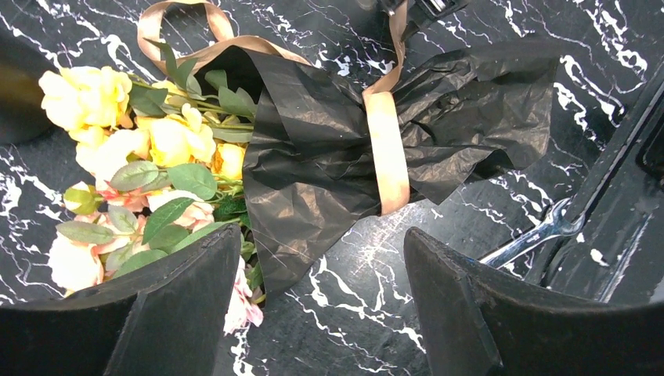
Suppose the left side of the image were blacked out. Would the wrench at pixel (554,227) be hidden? No.
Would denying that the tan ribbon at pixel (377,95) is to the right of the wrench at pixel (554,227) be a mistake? No.
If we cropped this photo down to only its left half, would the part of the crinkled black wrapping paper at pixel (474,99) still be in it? No.
